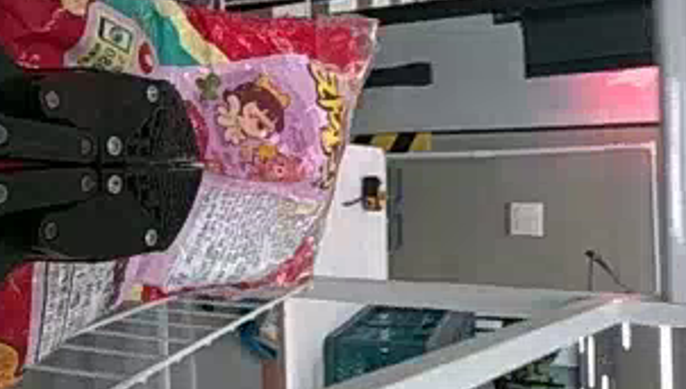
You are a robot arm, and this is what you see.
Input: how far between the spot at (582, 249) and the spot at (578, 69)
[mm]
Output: Best guess: 808 mm.
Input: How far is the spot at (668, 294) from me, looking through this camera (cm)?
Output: It's 30.5 cm away.
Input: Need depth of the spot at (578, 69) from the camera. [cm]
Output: Roughly 123.9 cm.
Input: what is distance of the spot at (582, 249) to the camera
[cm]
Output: 178.9 cm, roughly.
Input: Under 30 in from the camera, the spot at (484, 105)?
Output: No
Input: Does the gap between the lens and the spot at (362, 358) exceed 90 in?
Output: No
